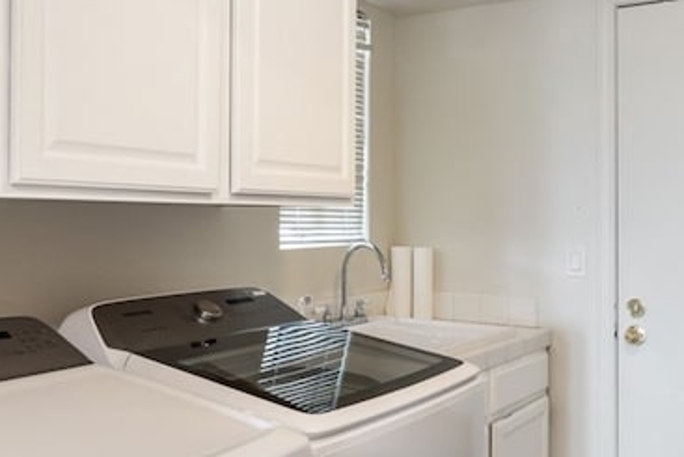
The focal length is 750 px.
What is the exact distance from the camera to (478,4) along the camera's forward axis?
2950 millimetres

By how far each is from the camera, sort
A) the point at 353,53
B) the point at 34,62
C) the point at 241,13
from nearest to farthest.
the point at 34,62 → the point at 241,13 → the point at 353,53

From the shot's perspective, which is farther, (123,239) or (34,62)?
(123,239)

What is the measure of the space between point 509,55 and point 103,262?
181cm

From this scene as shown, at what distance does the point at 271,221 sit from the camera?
242cm

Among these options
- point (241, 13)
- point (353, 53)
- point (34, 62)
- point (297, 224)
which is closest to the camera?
point (34, 62)

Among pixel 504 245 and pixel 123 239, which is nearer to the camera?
pixel 123 239

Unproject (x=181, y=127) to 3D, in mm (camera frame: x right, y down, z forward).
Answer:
(-328, -206, 1517)

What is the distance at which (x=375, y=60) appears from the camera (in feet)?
9.95

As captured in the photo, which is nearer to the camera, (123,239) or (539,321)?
(123,239)

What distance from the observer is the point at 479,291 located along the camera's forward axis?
3.00 metres

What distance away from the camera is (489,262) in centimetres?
298

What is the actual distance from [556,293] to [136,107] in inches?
75.6

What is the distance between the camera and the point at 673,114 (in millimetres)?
2629

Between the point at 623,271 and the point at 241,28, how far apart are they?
1.74 meters

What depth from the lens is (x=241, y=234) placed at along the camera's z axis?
2287 millimetres

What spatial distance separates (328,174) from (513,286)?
4.09 ft

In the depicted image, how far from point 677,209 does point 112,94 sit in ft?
6.63

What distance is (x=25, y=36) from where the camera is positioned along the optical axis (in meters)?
1.21

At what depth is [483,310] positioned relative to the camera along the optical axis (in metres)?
2.98

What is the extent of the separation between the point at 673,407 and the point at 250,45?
1.94 meters

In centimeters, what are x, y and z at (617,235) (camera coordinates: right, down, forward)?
(98, 3, 273)

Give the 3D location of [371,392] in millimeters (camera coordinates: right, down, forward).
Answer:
(60, 337, 1554)
